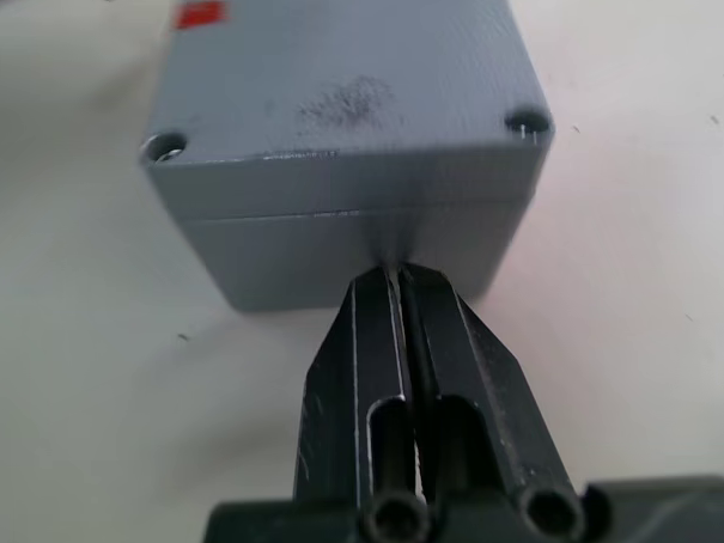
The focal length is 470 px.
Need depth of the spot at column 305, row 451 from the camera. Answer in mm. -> The camera is 63 mm from the spot at column 305, row 451.
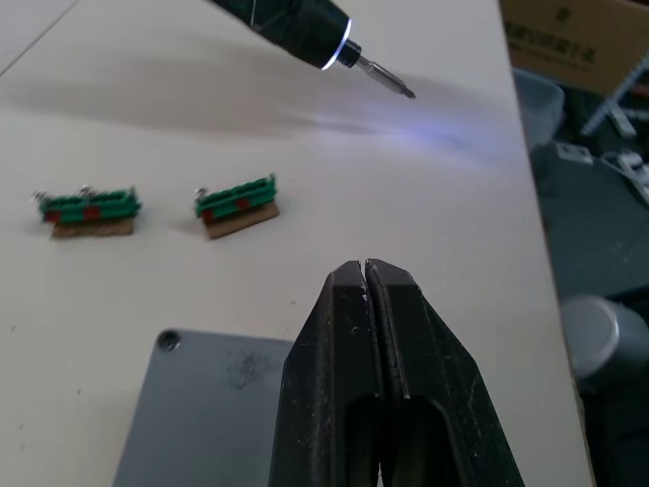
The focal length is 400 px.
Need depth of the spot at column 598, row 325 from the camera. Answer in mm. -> The camera is 344 mm from the spot at column 598, row 325.
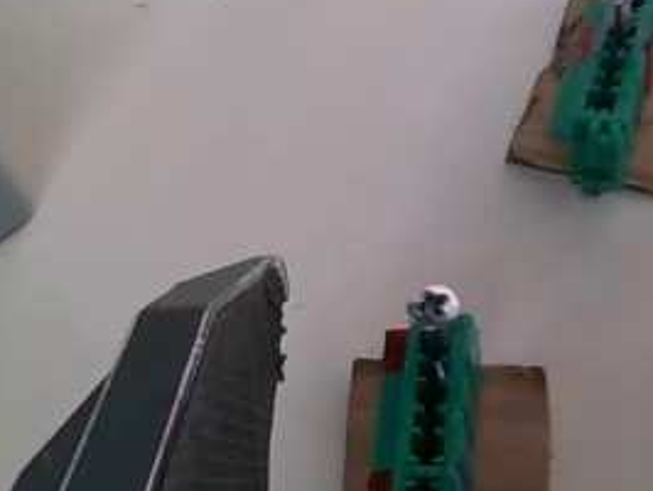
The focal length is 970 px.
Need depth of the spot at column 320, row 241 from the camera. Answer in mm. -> The camera is 148 mm from the spot at column 320, row 241.
